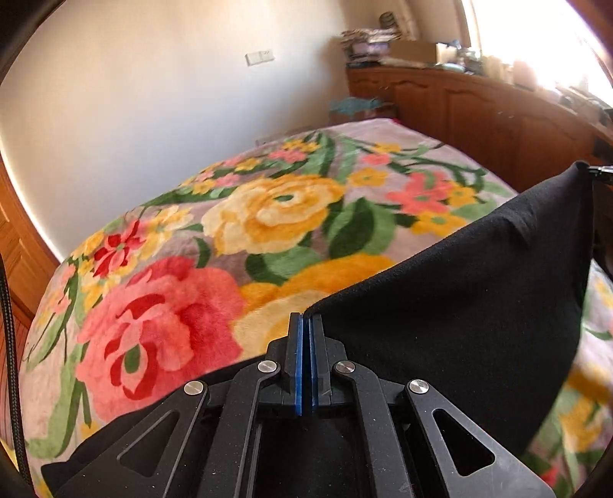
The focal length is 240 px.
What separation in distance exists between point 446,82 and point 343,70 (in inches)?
29.69

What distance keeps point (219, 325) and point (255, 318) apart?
5.0 cm

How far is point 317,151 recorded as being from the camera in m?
0.611

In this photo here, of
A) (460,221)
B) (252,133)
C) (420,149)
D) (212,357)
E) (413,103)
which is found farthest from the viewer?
(252,133)

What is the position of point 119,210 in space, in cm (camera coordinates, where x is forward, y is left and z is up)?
(105.4, 106.5, 29.7)

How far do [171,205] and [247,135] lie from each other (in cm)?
82.8

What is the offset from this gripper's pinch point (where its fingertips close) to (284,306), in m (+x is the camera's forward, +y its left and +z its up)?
(0.155, 0.023, -0.019)

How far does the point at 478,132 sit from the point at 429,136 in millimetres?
311

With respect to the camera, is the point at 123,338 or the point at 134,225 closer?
the point at 123,338

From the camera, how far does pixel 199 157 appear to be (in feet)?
3.750

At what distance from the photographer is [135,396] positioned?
0.221 m

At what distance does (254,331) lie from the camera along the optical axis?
0.883ft

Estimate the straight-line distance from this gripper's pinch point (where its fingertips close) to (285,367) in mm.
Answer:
55

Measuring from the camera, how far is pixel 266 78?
103.3 centimetres

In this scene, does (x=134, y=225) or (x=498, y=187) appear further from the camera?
(x=134, y=225)

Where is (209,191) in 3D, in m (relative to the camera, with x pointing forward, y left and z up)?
(0.576, 0.247, 0.183)

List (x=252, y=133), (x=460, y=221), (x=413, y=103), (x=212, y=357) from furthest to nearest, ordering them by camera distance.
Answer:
1. (x=252, y=133)
2. (x=413, y=103)
3. (x=460, y=221)
4. (x=212, y=357)

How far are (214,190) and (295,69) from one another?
1.073 metres

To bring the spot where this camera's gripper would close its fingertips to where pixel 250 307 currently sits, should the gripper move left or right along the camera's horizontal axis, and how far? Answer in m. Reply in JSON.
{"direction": "left", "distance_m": 0.068}

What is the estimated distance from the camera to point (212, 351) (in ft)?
0.848

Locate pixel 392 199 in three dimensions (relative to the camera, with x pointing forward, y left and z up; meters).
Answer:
(0.394, -0.156, 0.110)

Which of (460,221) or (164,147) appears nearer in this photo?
(460,221)

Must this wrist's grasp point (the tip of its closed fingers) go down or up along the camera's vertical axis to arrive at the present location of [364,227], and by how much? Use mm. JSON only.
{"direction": "up", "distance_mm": 86}

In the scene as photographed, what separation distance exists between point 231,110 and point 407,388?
1.392 meters

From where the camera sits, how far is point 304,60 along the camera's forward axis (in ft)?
3.417

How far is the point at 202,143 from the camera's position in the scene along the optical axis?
43.55 inches

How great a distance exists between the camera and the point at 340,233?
0.357 meters
